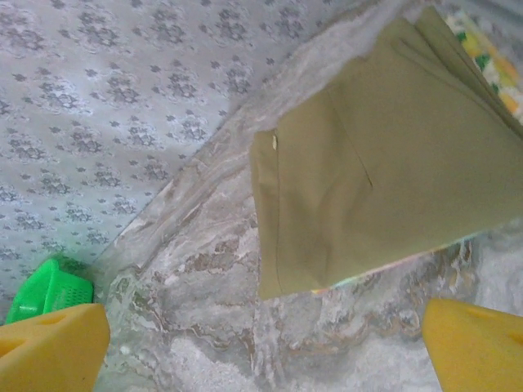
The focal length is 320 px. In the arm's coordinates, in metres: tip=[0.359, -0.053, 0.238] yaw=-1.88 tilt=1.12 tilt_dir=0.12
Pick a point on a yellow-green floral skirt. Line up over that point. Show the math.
Yellow-green floral skirt: at (490, 65)
Going straight down, the gripper lands at: (460, 348)
Error right in the image ≈ 0.090 m
Error up in the image ≈ 0.195 m
Image right, in the arm's axes = (cos(yaw), sin(yaw)) = (cos(-1.88), sin(-1.88)) = (-0.304, -0.953)
Image up, in the arm's axes = (-sin(yaw), cos(yaw)) = (0.953, -0.304)
Move = error right × image right + error up × image up = 0.090 × (-0.304, -0.953) + 0.195 × (0.953, -0.304) = (0.158, -0.145) m
Goal = tip + move = (0.359, -0.053) + (0.158, -0.145) = (0.517, -0.198) m
Length of the move = √(0.158² + (-0.145)²) = 0.214 m
Already lined up (within 0.02 m)? 0.214 ≥ 0.02, so no
